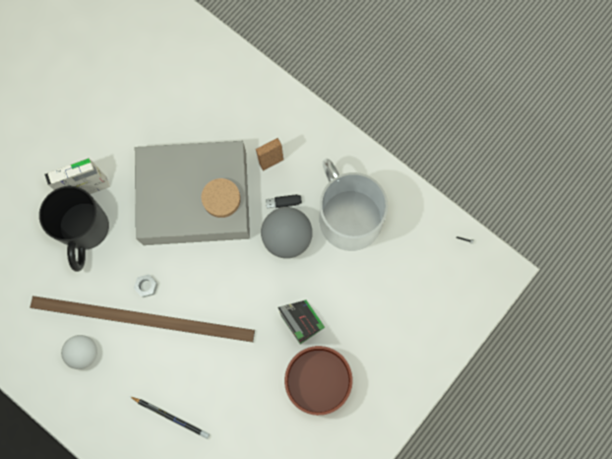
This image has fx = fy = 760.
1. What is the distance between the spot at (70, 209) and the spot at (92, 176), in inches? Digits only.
2.8
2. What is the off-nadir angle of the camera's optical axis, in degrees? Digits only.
13
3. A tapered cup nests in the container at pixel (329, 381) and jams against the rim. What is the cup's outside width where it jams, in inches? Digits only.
3.1
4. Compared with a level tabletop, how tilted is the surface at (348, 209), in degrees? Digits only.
0
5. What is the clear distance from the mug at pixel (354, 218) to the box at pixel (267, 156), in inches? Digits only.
2.1
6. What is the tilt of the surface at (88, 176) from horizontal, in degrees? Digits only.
90
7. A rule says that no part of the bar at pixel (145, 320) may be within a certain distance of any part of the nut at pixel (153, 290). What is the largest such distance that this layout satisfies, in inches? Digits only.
0.8
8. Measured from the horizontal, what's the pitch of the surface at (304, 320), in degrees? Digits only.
68
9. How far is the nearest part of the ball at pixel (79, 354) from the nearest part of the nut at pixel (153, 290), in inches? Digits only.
3.1
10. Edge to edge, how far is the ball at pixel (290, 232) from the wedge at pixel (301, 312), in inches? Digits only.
2.2
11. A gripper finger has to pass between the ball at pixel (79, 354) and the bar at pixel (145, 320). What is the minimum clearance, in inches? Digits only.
1.0
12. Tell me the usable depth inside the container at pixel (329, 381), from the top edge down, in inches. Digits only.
1.2
